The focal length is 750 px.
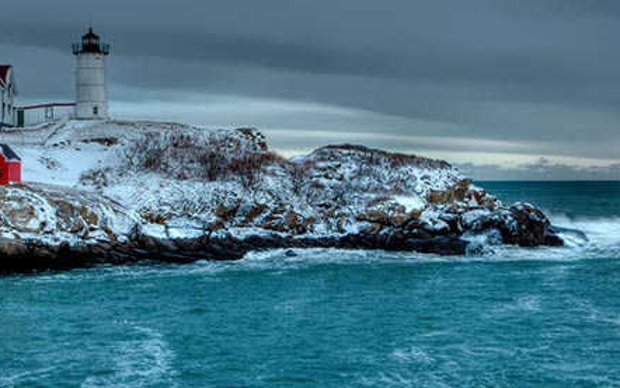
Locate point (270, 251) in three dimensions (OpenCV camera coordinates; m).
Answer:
(-2.95, 4.26, 55.31)

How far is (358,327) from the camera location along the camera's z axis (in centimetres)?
3180

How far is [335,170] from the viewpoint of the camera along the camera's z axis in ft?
228

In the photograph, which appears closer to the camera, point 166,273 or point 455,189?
point 166,273

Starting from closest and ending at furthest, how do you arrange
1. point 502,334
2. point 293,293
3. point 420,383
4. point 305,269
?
point 420,383
point 502,334
point 293,293
point 305,269

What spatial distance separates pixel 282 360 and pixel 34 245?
27.0 m

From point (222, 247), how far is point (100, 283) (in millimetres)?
13498

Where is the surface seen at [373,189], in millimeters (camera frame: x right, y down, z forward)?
(5591, -351, 65834)

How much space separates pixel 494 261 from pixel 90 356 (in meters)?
32.6

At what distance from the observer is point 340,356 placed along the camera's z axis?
26813mm

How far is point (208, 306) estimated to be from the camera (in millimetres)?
35725

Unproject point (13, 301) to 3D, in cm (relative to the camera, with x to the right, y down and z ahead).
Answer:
(-1454, 530, 3653)

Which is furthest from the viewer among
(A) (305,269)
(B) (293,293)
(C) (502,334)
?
(A) (305,269)

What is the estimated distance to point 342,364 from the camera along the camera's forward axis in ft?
84.1

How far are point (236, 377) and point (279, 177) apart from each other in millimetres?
45150

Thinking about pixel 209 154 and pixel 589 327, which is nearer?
pixel 589 327

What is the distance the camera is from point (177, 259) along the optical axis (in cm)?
5123

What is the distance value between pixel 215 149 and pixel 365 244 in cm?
2313

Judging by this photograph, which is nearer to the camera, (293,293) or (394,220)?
(293,293)

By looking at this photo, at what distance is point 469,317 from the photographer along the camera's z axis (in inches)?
1322

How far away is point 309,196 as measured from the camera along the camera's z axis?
6509 centimetres

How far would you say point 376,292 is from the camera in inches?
1596

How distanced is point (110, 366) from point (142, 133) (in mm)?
56212
